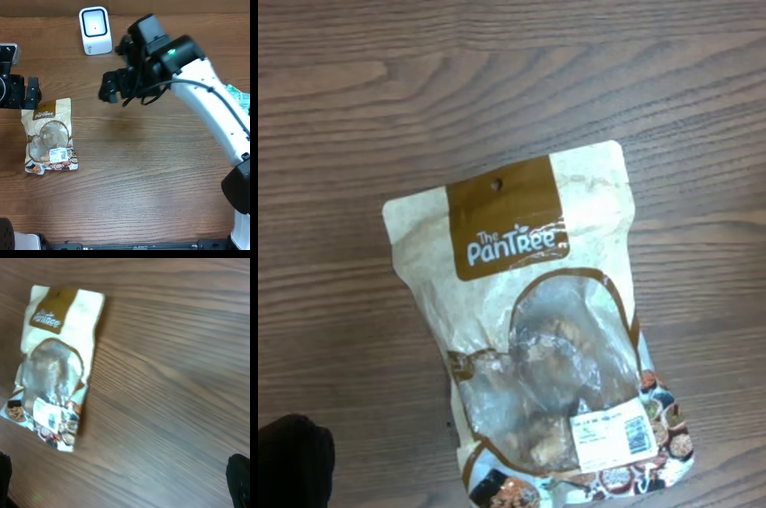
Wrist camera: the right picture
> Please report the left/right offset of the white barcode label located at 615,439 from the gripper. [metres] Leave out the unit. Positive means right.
0.036
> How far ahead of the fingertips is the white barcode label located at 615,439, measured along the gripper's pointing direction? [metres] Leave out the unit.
0.155
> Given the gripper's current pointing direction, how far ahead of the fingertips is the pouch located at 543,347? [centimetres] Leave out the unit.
17.9
